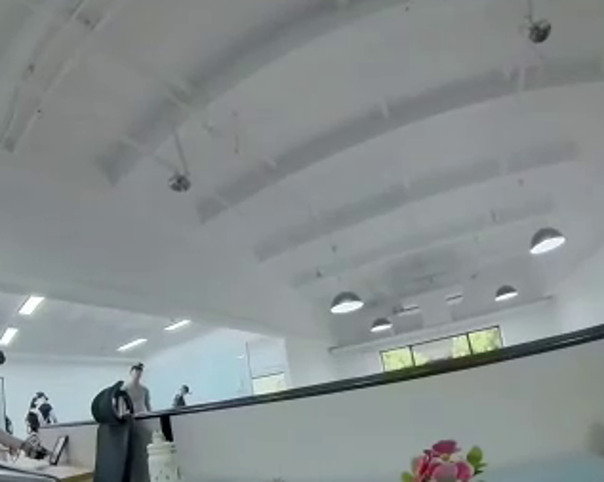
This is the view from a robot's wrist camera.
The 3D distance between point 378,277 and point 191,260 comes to 3.97m.
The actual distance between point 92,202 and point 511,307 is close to 6.72m.
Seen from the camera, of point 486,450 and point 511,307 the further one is point 511,307.
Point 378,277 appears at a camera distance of 6.09m.
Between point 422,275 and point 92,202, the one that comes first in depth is point 92,202.
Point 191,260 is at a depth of 3.63m.
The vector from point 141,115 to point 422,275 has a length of 5.44m.
